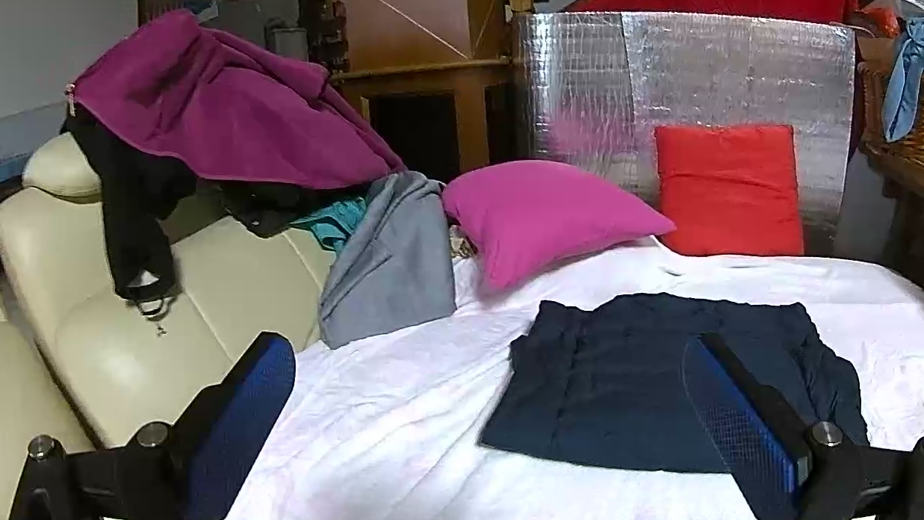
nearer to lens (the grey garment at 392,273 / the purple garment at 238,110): purple garment
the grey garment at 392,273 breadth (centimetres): 23
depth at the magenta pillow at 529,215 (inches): 33
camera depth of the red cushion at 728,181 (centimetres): 108
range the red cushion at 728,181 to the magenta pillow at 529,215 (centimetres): 61
